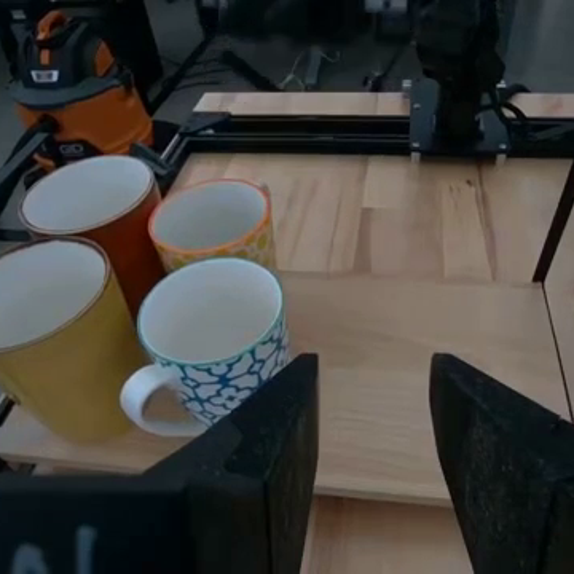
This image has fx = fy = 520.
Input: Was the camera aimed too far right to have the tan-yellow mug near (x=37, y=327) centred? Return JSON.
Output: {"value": "yes"}
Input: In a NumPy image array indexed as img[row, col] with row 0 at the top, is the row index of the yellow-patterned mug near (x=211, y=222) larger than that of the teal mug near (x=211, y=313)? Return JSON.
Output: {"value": "no"}
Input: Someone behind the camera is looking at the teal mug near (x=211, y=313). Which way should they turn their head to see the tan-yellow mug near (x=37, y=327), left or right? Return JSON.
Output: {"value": "left"}
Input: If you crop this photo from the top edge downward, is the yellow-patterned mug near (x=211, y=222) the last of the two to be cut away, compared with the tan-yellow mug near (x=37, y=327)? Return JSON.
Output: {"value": "no"}
